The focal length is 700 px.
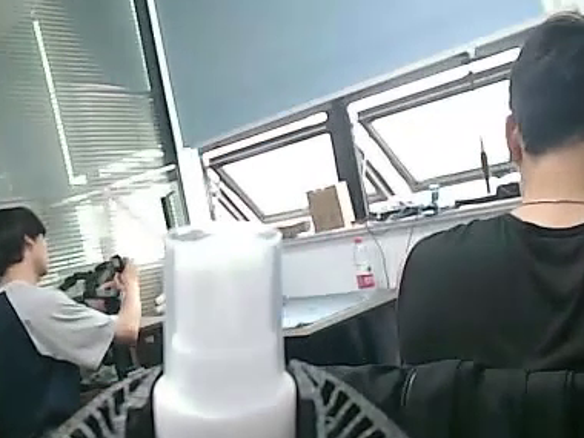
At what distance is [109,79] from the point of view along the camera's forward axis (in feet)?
12.235

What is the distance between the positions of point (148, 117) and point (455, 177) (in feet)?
5.825

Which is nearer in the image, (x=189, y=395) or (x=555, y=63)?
(x=189, y=395)

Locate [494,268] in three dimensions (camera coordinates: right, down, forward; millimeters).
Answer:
(203, 50, 709)

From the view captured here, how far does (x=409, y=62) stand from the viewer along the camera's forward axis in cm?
278.7

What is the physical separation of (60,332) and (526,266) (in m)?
1.591

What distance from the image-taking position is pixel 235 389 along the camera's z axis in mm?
117

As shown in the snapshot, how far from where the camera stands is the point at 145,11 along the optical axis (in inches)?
152.53

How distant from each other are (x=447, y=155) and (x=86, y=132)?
1841 millimetres

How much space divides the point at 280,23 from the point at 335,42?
324 millimetres

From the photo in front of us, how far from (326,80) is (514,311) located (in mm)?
2460

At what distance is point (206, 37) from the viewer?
11.469ft

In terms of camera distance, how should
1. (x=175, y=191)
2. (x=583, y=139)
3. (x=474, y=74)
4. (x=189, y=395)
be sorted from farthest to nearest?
1. (x=175, y=191)
2. (x=474, y=74)
3. (x=583, y=139)
4. (x=189, y=395)

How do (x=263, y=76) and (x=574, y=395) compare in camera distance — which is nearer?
(x=574, y=395)

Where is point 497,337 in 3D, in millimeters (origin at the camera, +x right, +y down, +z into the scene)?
(203, 117, 693)

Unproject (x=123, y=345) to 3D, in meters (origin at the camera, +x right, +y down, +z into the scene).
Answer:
(-0.508, 0.381, 2.074)

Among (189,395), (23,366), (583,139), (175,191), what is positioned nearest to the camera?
(189,395)

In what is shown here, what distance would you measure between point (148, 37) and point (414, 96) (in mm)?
1651

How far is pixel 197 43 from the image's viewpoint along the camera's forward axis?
11.616ft

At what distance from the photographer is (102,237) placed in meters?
3.582

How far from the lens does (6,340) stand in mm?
1956

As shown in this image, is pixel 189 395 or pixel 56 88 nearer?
pixel 189 395

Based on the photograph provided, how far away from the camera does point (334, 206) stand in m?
3.002
